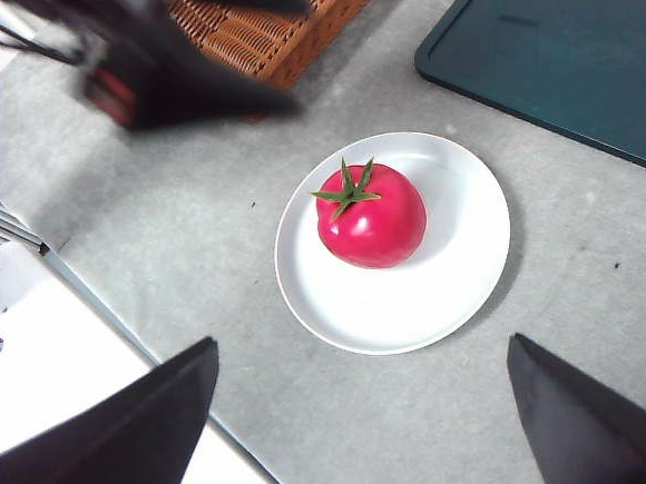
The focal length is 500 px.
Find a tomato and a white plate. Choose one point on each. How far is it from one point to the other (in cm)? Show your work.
Tomato: pixel (370, 207), depth ≈ 34.2 cm
White plate: pixel (400, 309), depth ≈ 37.3 cm
Gap in the image plane ≈ 7.8 cm
Depth gap = 37.3 - 34.2 = 3.1 cm
Total distance = √(gap in the image plane² + depth gap²) = √(7.8² + 3.1²) = 8.4 cm
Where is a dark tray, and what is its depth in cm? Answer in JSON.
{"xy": [590, 51], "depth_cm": 41.3}
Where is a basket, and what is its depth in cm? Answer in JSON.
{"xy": [246, 46], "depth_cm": 54.5}
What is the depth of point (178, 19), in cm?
54.8
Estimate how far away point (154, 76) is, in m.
0.236
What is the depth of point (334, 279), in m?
0.400
